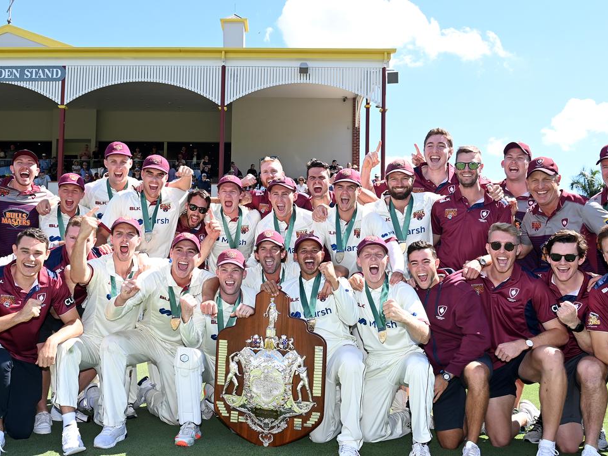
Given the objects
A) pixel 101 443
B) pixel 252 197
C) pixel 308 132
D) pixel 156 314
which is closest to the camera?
pixel 101 443

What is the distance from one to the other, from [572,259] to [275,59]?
14.3 meters

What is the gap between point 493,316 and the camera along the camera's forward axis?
5223mm

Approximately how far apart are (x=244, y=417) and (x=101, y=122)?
2272 centimetres

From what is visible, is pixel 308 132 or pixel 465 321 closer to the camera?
pixel 465 321

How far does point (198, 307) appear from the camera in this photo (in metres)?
5.31

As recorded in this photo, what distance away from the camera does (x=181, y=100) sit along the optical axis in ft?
75.3

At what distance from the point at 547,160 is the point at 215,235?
326cm

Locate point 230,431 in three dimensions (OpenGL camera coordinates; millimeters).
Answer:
(-646, -1794, -5230)

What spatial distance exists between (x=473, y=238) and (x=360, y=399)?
2.08m

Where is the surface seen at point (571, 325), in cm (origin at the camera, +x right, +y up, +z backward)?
(208, -76, -477)

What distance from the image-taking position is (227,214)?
6557mm

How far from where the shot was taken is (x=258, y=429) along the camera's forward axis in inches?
188

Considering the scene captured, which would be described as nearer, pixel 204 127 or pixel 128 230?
pixel 128 230

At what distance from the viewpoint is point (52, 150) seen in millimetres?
25157

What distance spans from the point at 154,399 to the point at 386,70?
14133 mm

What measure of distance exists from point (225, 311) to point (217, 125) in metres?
20.6

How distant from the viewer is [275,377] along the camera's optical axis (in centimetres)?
475

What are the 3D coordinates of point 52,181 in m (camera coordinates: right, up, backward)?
(-8.24, 1.53, -19.17)

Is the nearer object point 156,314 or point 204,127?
point 156,314

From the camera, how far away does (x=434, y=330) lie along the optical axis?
524 centimetres

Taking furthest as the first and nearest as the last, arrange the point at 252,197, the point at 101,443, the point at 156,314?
the point at 252,197 > the point at 156,314 > the point at 101,443

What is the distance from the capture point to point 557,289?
5189 mm
